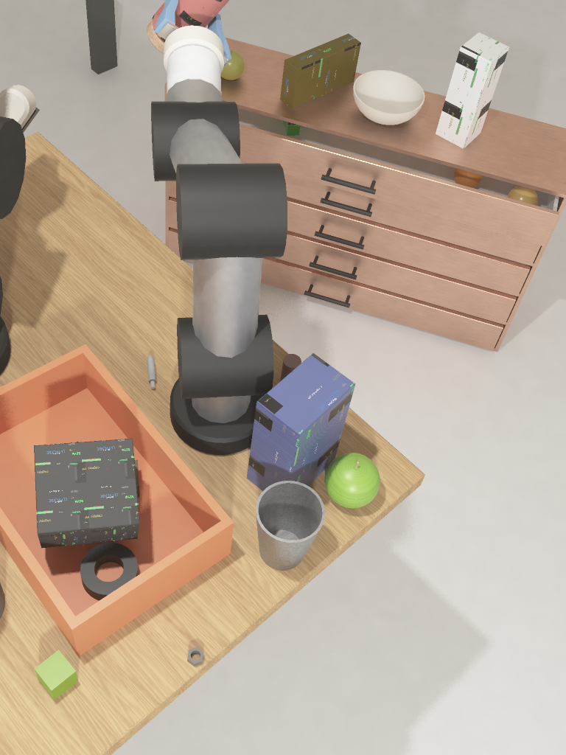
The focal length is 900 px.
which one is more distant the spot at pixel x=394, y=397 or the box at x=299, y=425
spot at pixel x=394, y=397
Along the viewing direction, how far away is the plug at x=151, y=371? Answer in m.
1.17
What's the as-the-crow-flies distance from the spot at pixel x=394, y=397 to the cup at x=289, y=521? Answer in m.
1.12
